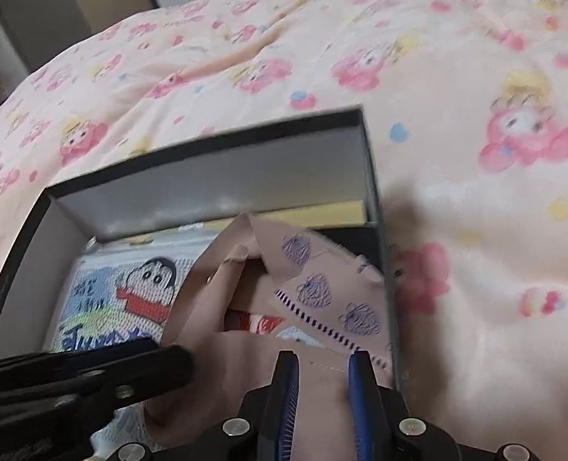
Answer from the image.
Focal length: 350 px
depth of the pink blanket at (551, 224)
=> 16.0 centimetres.
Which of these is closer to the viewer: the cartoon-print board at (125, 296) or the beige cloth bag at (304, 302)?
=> The beige cloth bag.
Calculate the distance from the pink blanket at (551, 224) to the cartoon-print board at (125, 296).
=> 29.8 centimetres.
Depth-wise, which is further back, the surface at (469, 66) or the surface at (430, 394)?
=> The surface at (469, 66).
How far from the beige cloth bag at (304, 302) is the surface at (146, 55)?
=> 69.2 centimetres.
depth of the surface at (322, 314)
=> 15.9 centimetres.
